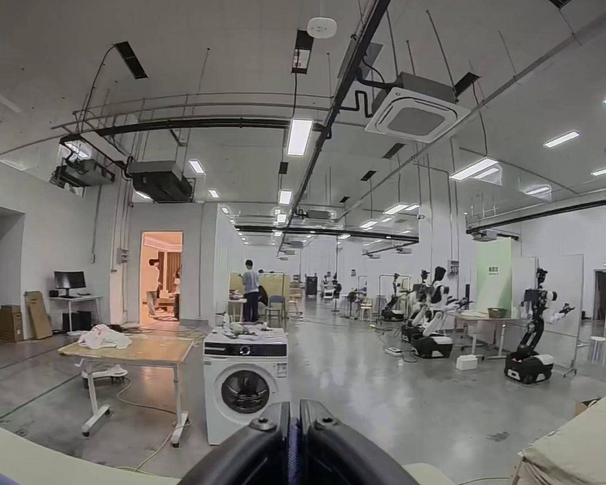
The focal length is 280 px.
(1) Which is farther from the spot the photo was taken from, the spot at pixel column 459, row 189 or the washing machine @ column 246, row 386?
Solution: That's the spot at pixel column 459, row 189.
